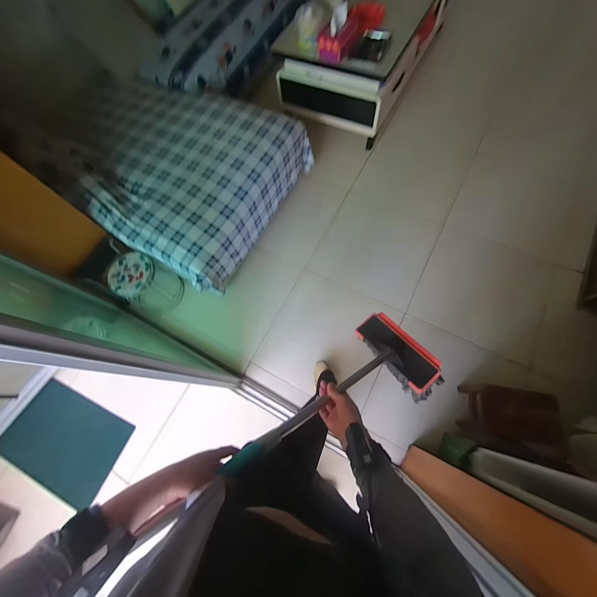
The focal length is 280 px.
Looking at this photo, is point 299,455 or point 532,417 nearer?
point 299,455

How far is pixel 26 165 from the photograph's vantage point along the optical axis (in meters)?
1.320

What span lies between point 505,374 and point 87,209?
2.092 metres

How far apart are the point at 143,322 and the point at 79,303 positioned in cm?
34.0

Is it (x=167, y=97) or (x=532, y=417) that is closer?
(x=532, y=417)

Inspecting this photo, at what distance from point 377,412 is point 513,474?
0.540 meters

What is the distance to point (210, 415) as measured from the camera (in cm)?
157.2

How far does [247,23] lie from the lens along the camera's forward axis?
1814 millimetres

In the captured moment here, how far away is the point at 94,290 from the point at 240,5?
6.439ft

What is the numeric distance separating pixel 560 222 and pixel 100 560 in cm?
250.9

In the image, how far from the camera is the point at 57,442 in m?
1.377

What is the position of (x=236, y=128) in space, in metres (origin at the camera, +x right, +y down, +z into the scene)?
(-0.324, -0.895, 1.461)

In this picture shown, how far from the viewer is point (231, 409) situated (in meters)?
1.619

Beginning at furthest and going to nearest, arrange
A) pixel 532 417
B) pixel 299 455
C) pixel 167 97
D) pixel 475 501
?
1. pixel 167 97
2. pixel 532 417
3. pixel 475 501
4. pixel 299 455

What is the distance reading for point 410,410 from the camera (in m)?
1.307

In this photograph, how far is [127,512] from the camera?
0.365 meters

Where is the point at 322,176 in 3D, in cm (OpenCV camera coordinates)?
(18.4, -92.8, 210.5)

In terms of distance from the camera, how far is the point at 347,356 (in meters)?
1.338

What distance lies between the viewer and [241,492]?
454 mm

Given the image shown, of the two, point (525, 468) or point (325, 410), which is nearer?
point (325, 410)

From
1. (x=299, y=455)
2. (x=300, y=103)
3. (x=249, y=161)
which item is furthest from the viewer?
(x=300, y=103)

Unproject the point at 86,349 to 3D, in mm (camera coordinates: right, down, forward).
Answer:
(-902, 219, 1182)

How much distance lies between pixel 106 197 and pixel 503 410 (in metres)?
1.936
